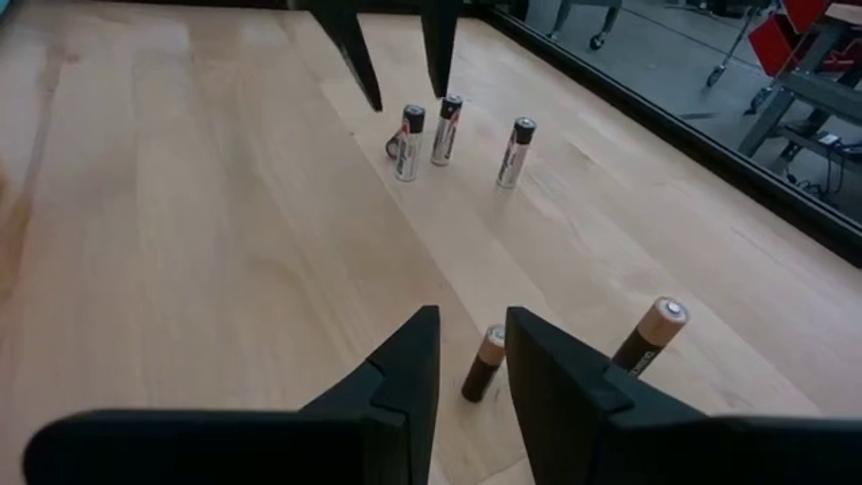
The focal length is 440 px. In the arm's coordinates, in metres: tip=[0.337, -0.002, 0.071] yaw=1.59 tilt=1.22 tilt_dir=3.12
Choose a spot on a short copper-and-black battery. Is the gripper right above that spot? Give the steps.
Short copper-and-black battery: at (481, 364)
Spot straight below the gripper: (439, 460)
Gap right in the image: about 0.013 m
Gap up in the image: about 0.026 m
Image right, in the arm's axes = (cos(yaw), sin(yaw)) = (cos(1.59), sin(1.59)) = (-0.019, 1.000)
Image up, in the arm's axes = (-sin(yaw), cos(yaw)) = (-1.000, -0.019)
Move = gap right * image right + gap up * image up = 0.013 * (-0.019, 1.000) + 0.026 * (-1.000, -0.019) = (-0.026, 0.013) m
Target = tip + move = (0.337, -0.002) + (-0.026, 0.013) = (0.311, 0.011) m
Distance to move = sqrt((-0.026)^2 + 0.013^2) = 0.029 m
Lined up (within 0.02 m)? 0.029 >= 0.02, so no
